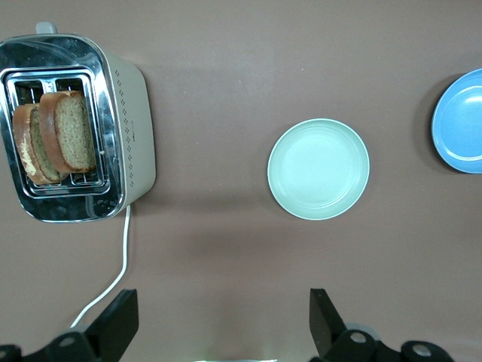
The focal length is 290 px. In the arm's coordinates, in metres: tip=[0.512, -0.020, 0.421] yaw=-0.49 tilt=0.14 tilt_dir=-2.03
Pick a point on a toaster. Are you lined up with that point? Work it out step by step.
Toaster: pixel (44, 62)
Spot straight below the gripper: (237, 167)
Offset right in the picture: about -0.238 m
Offset up in the picture: about 0.171 m
Picture right, in the arm's axes = (cos(yaw), sin(yaw)) = (cos(-0.49), sin(-0.49)) = (0.882, -0.471)
Picture up, in the arm's axes = (-sin(yaw), cos(yaw)) = (0.471, 0.882)
Move = offset right * picture right + offset up * picture up = -0.238 * (0.882, -0.471) + 0.171 * (0.471, 0.882) = (-0.129, 0.263) m
New position = tip + move = (0.512, -0.020) + (-0.129, 0.263) = (0.383, 0.243) m
Distance to move = sqrt((-0.129)^2 + 0.263^2) = 0.293 m
Lined up (within 0.02 m)? 0.293 >= 0.02, so no
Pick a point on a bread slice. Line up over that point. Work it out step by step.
Bread slice: pixel (65, 131)
Spot straight below the gripper: (237, 167)
Offset right in the picture: about -0.209 m
Offset up in the picture: about 0.084 m
Picture right, in the arm's axes = (cos(yaw), sin(yaw)) = (cos(-0.49), sin(-0.49)) = (0.882, -0.471)
Picture up, in the arm's axes = (-sin(yaw), cos(yaw)) = (0.471, 0.882)
Move = offset right * picture right + offset up * picture up = -0.209 * (0.882, -0.471) + 0.084 * (0.471, 0.882) = (-0.145, 0.173) m
New position = tip + move = (0.512, -0.020) + (-0.145, 0.173) = (0.367, 0.153) m
Distance to move = sqrt((-0.145)^2 + 0.173^2) = 0.226 m
Already lined up (within 0.02 m)? 0.226 >= 0.02, so no
